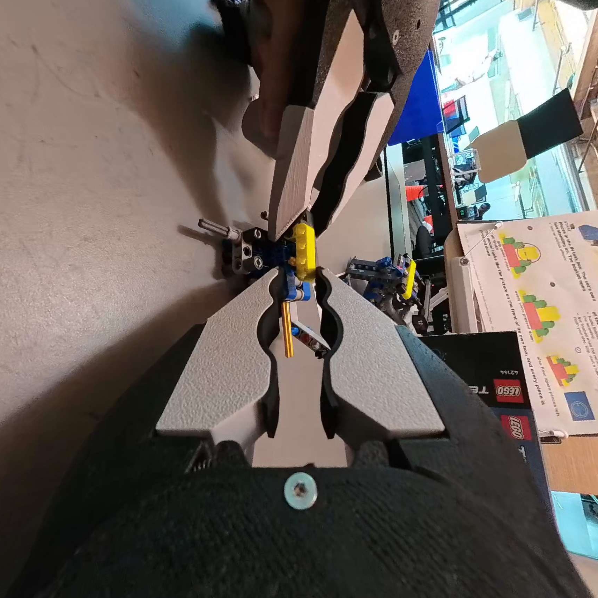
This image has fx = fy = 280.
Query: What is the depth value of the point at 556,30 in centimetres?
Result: About 437.8 cm
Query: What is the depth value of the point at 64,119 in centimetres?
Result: About 10.2 cm
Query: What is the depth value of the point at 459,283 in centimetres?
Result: About 37.3 cm
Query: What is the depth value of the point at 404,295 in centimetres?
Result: About 27.2 cm
